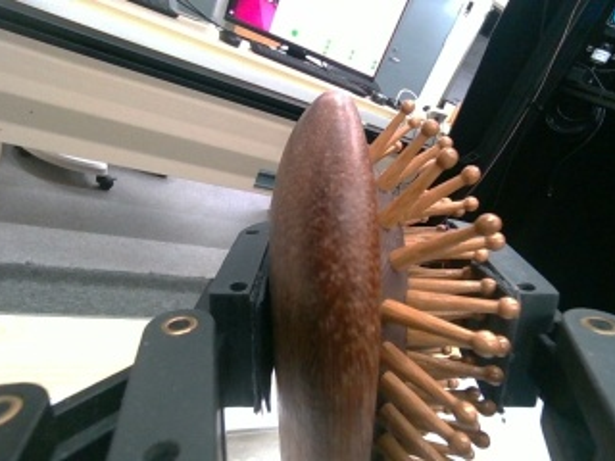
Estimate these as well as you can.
Question: What's the camera's distance to the point at x=25, y=218 in millimetres?
Answer: 1384 mm

Question: What's the distance to the point at x=542, y=304 from the camera position in millimetres?
Answer: 78 mm

Question: Need depth of the point at x=81, y=185 from the camera. Report lengths in millimetres.
Answer: 1678 mm

Question: Are the camera and the point at x=519, y=402 separated by more than 33 mm? Answer yes or no.
Answer: yes

Question: The point at x=281, y=271 and the point at x=91, y=137: which one is nearer to the camera?
Answer: the point at x=281, y=271

